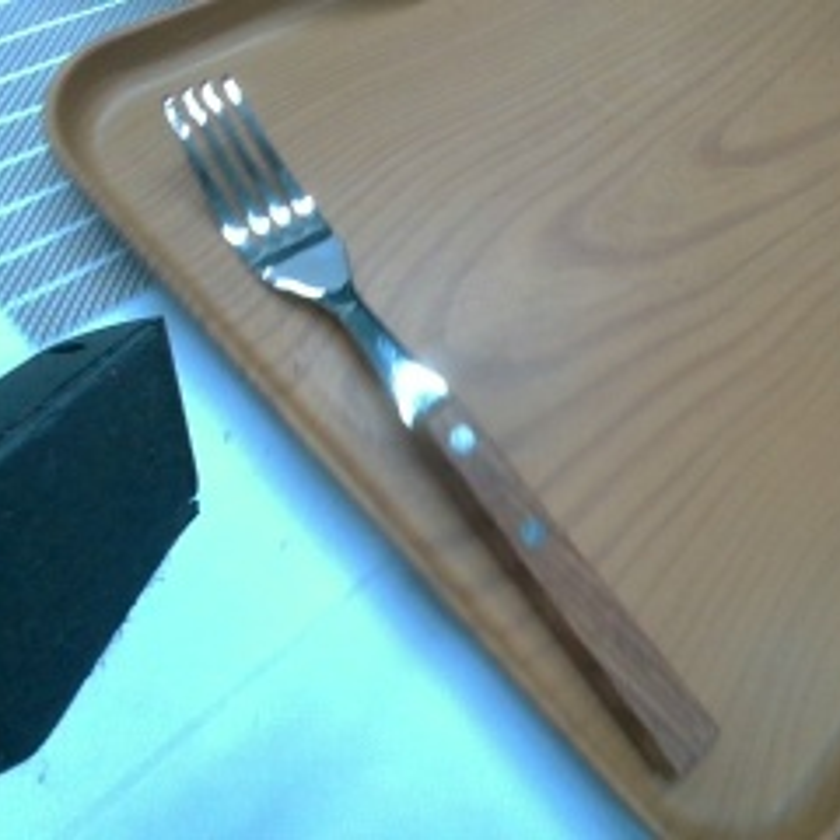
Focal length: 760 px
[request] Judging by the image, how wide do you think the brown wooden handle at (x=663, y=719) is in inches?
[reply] 0.6
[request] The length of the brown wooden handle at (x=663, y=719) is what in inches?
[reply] 4.0
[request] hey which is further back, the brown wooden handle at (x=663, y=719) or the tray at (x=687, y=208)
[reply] tray
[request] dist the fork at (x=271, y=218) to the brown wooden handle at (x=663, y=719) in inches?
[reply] 6.2
